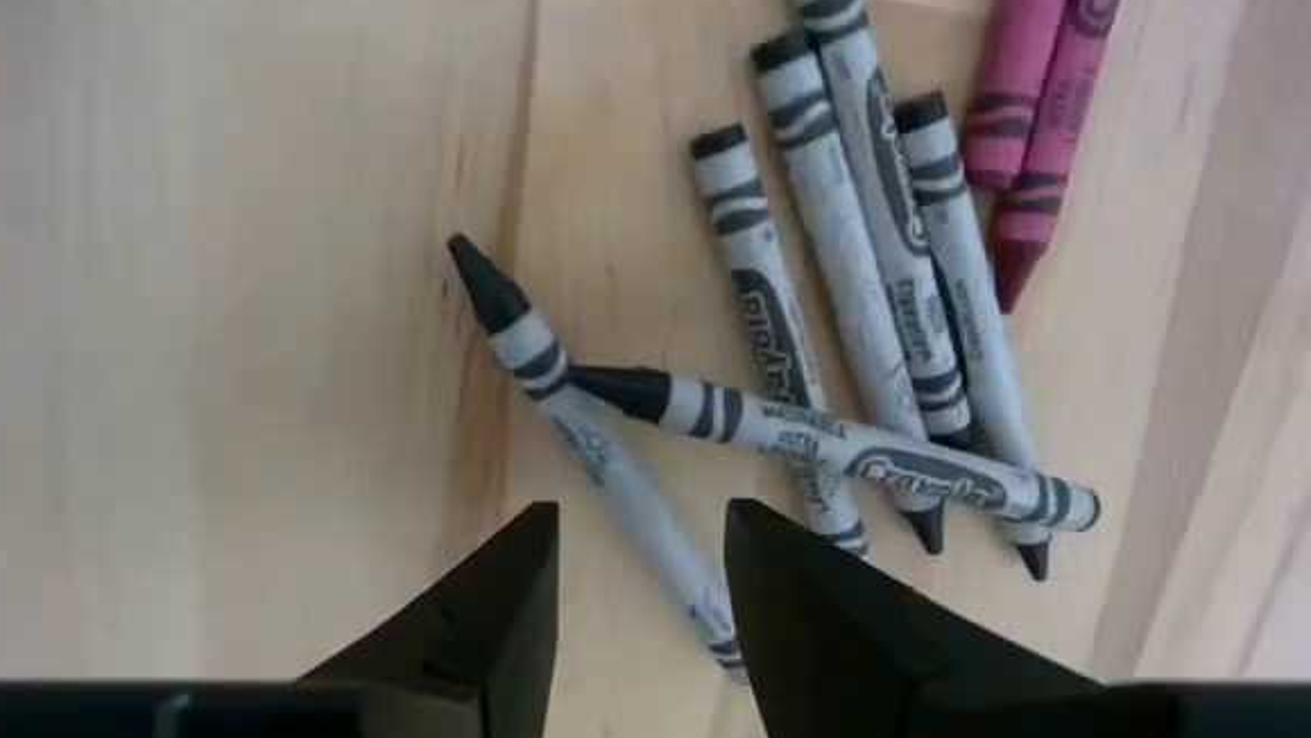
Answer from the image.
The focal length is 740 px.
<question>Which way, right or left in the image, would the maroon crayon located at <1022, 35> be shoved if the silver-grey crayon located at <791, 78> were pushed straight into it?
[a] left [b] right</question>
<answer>[b]</answer>
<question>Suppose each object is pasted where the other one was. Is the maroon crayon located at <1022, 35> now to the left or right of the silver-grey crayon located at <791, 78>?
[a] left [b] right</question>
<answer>[a]</answer>
